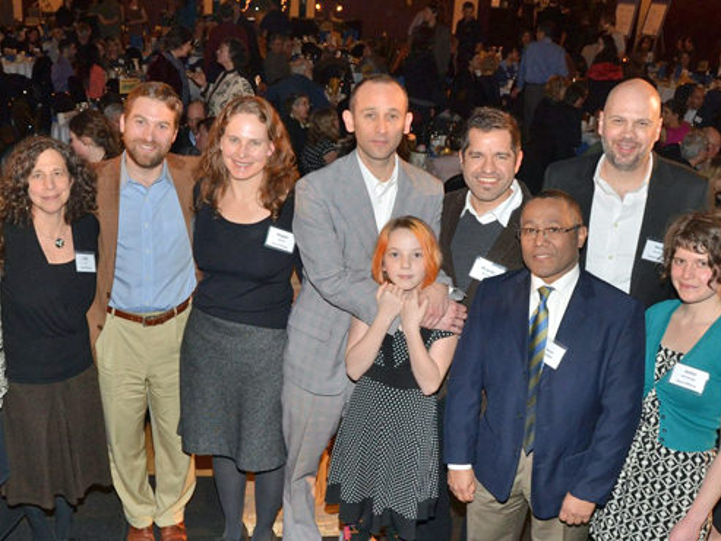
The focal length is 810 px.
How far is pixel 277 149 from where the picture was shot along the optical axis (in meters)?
2.93

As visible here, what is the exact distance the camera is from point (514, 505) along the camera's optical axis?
2.80m

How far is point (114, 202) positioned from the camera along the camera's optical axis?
3.02 meters

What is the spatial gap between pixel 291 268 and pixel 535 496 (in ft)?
3.80

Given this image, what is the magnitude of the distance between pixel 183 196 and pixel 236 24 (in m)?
7.42

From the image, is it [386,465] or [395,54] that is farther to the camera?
[395,54]

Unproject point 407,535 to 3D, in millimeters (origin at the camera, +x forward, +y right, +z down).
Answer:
(2866, 163, 934)

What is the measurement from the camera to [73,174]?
2874mm

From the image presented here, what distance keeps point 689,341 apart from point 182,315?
1799 millimetres

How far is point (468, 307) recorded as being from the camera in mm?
2817

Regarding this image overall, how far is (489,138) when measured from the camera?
113 inches

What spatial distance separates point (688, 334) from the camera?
263cm

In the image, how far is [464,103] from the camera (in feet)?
31.6

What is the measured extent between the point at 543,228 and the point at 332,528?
6.17 ft

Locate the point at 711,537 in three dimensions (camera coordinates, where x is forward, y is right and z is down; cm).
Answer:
(319, 133, 102)

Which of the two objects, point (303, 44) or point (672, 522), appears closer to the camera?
point (672, 522)

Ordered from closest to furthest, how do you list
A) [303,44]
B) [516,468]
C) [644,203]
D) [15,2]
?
[516,468], [644,203], [303,44], [15,2]

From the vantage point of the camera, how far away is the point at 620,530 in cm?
277

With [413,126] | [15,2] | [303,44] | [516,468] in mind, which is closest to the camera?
[516,468]

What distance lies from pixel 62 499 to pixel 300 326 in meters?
1.28

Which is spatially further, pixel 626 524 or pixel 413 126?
pixel 413 126

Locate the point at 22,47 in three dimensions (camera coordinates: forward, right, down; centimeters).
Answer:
(1145, -491, -325)

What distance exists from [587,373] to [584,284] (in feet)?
0.90
